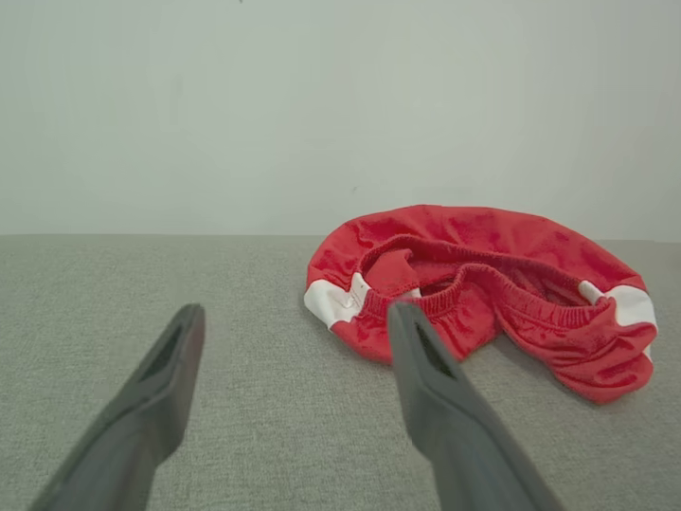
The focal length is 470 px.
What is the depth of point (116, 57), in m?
0.587
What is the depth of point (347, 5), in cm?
58.5
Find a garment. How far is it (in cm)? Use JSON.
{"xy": [499, 272], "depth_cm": 30.5}
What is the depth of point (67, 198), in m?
0.656
